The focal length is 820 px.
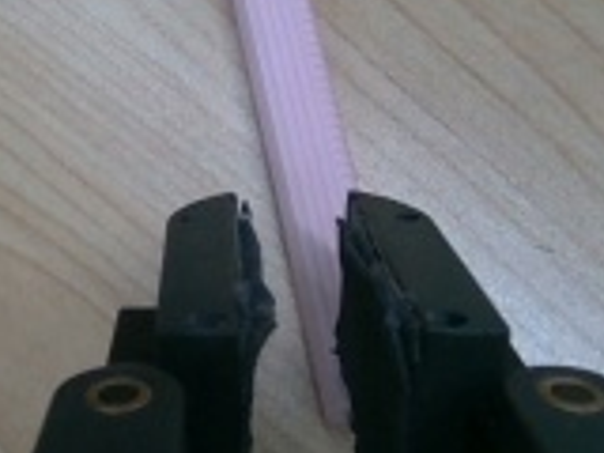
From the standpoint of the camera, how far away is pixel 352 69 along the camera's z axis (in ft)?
0.456

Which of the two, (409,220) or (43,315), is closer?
(409,220)

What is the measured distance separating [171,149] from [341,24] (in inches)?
1.43

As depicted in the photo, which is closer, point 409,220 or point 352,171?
point 409,220

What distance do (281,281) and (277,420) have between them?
25mm

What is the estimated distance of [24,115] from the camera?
0.137m

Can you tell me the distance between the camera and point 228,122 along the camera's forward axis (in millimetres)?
136

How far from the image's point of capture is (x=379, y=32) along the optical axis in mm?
141

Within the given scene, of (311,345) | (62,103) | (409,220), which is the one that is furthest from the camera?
(62,103)

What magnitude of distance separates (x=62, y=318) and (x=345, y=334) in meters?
0.053

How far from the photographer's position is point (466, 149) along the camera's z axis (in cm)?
13.5

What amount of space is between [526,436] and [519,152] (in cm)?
7.4

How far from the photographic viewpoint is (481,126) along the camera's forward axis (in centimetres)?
13.6

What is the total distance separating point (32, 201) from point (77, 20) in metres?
0.034

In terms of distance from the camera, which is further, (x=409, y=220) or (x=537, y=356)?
(x=537, y=356)

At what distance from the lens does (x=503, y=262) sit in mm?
129

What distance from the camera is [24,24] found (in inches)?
5.59

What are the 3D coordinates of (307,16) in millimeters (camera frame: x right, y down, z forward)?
(1, -35, 139)

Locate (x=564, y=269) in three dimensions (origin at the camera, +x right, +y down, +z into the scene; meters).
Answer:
(0.039, 0.007, 0.129)

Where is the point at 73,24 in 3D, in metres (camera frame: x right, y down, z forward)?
(-0.041, -0.036, 0.142)

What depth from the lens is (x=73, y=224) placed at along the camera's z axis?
13.1 cm

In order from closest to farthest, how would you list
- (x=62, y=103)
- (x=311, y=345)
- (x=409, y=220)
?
(x=409, y=220)
(x=311, y=345)
(x=62, y=103)

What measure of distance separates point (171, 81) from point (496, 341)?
83 mm
